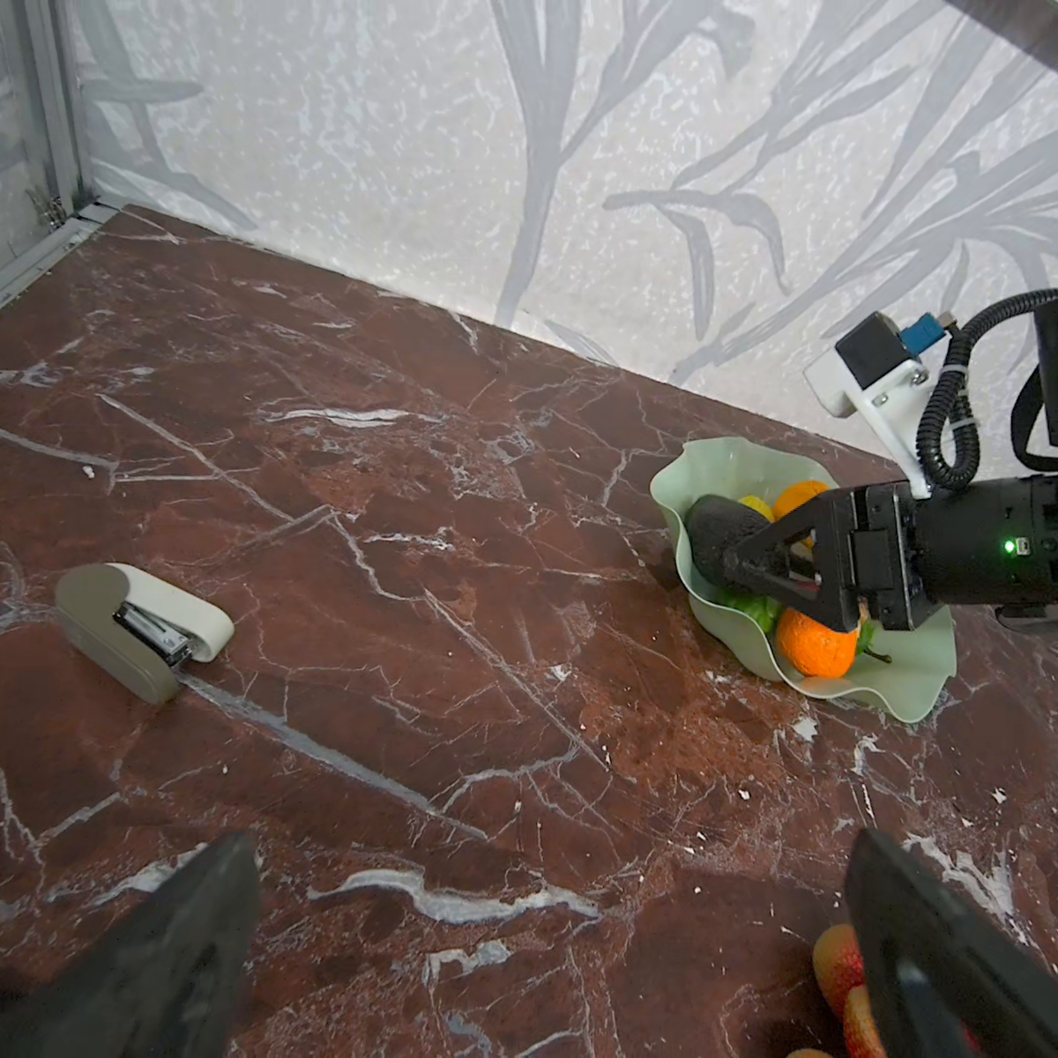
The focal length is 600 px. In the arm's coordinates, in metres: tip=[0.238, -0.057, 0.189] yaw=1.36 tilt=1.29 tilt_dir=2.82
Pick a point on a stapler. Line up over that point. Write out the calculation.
Stapler: pixel (137, 627)
Spot straight below the gripper: (360, 1052)
Error right in the picture: about -0.129 m
Error up in the picture: about 0.129 m
Picture right, in the arm's axes = (cos(yaw), sin(yaw)) = (cos(1.36), sin(1.36)) = (0.209, 0.978)
Picture up, in the arm's axes = (-sin(yaw), cos(yaw)) = (-0.978, 0.209)
Move = error right * picture right + error up * picture up = -0.129 * (0.209, 0.978) + 0.129 * (-0.978, 0.209) = (-0.153, -0.099) m
New position = tip + move = (0.238, -0.057) + (-0.153, -0.099) = (0.085, -0.156) m
Distance to move = sqrt((-0.153)^2 + (-0.099)^2) = 0.182 m
Lined up before moving (within 0.02 m)? 0.182 >= 0.02, so no
